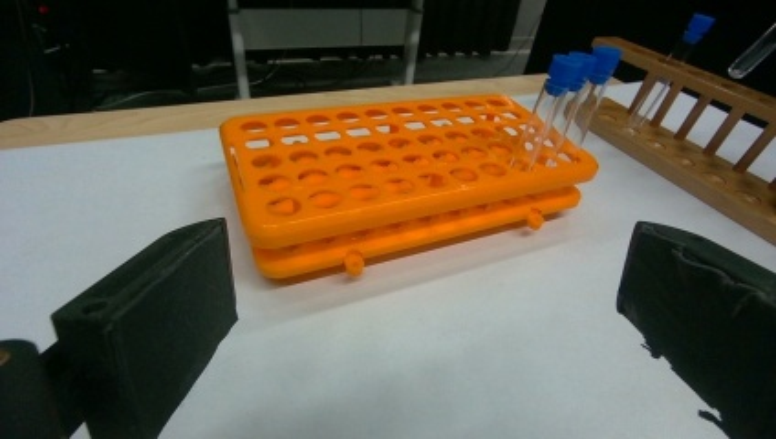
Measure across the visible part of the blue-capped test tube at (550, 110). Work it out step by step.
Actual span: about 7.2 cm
Opposite edges: (527, 168), (572, 58)
Apparent span = sqrt((572 - 527)^2 + (168 - 58)^2) = 119 px
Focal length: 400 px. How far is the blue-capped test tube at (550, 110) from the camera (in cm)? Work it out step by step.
Depth = focal length * actual span / apparent span = 400 * 7.2 / 119 = 24.2 cm
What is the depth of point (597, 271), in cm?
26.6
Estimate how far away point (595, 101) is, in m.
0.256
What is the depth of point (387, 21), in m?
1.747
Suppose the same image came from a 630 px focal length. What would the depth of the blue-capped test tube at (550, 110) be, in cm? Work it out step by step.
Depth = focal length * actual span / apparent span = 630 * 7.2 / 119 = 38.1 cm
